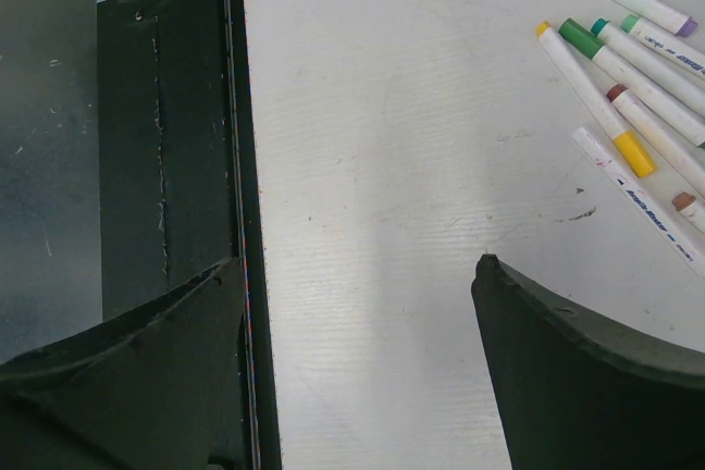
- Splitting the image down the middle and listing items per half, on which half's list, left or right, does the yellow marker at [616, 127] not appear?
- left
- If you pan a magnifier upward starting at the photo's bottom edge, which of the purple-capped marker at [673, 21] or the yellow marker at [616, 127] does it pass over first?
- the yellow marker
- In standard image coordinates, is the x value of the purple-capped marker at [673, 21] greater than half the image width?
- yes
- If the photo is trimmed a little at a time from the bottom, which of the purple-capped marker at [673, 21] or the yellow marker at [616, 127] gets cut off first?
- the yellow marker
